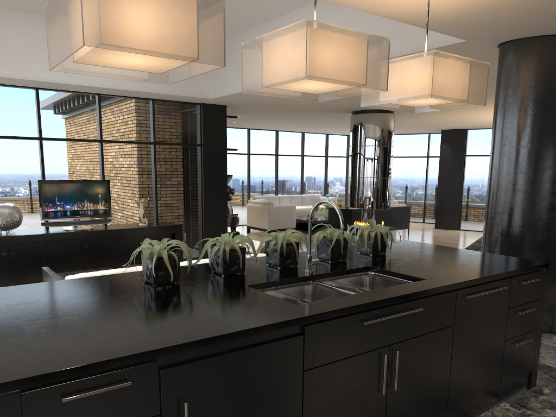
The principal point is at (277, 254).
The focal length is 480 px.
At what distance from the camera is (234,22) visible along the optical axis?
660 cm

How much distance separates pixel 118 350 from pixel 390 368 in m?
1.30

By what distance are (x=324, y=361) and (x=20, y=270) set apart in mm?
5744

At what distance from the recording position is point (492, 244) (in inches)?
172

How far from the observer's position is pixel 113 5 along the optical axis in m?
1.63

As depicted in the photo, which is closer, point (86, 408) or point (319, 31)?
point (86, 408)

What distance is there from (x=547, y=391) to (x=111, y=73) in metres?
3.21

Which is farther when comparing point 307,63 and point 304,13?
point 304,13

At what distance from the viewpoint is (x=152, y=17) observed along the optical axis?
1.71 meters

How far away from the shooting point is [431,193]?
14.8 metres

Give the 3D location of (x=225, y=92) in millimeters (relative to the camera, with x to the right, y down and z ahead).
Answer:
(-806, -2489, 7370)

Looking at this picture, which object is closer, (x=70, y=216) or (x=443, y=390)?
(x=443, y=390)

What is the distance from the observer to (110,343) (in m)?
1.59

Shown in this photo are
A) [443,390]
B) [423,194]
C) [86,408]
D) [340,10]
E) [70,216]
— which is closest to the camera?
[86,408]

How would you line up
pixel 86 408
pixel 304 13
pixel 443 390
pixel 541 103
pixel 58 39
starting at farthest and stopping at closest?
pixel 304 13
pixel 541 103
pixel 443 390
pixel 58 39
pixel 86 408

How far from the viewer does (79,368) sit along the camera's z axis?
55.6 inches

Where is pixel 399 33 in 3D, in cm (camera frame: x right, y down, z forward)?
(118, -215, 466)

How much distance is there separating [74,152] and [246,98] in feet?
9.15

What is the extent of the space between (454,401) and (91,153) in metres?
6.57

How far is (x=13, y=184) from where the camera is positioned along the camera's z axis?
22.5 ft

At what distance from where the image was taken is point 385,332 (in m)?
2.22

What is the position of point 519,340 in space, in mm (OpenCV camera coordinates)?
(1513, 536, 2997)

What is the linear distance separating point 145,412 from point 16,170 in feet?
21.2
